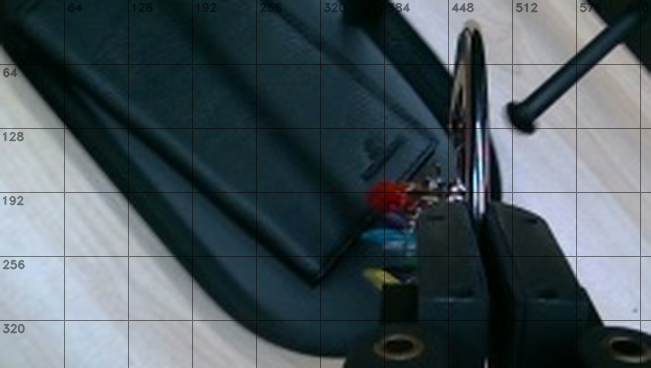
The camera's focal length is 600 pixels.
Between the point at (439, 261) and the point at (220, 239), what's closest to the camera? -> The closer one is the point at (439, 261).
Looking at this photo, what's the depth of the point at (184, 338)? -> Close to 0.303 metres.
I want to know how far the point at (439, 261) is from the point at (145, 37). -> The distance is about 0.272 metres.
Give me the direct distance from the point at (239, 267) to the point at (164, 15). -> Around 0.134 metres, point to point.
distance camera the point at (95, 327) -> The depth is 0.305 metres.
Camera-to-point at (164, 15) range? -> Estimated at 0.329 metres.
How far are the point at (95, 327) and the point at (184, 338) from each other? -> Approximately 0.042 metres.
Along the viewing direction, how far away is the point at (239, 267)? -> I'd estimate 0.308 metres.
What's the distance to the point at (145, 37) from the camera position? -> Roughly 0.324 metres from the viewpoint.
